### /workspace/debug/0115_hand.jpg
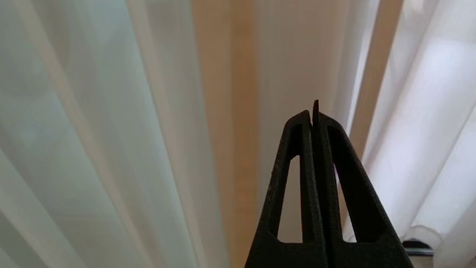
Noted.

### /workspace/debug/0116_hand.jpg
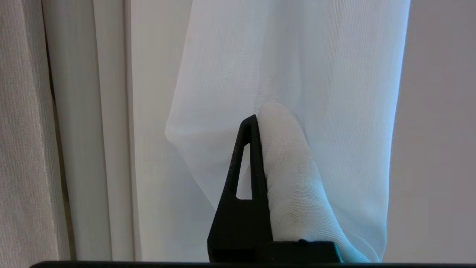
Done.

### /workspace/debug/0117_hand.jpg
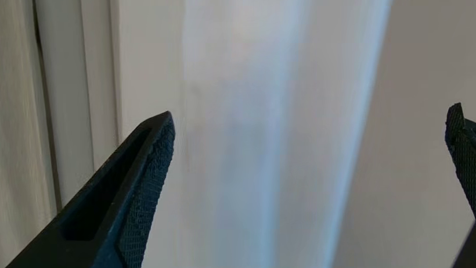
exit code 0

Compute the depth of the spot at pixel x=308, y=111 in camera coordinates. 33.9 cm
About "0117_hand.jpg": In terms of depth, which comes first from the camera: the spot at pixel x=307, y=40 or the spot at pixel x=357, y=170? the spot at pixel x=307, y=40
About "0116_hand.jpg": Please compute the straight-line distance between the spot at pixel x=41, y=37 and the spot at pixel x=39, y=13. 1.6 cm
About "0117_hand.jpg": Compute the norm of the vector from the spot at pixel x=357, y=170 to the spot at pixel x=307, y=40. 13.6 cm
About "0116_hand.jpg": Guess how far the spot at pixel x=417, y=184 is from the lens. 20.0 cm
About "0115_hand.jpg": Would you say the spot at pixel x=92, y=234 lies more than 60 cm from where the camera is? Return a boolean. true
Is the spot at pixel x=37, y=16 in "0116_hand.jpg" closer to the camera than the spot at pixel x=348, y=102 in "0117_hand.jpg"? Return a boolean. true
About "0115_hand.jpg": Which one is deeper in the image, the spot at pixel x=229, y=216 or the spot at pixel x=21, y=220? the spot at pixel x=21, y=220
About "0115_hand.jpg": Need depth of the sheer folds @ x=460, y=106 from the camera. 65.9 cm
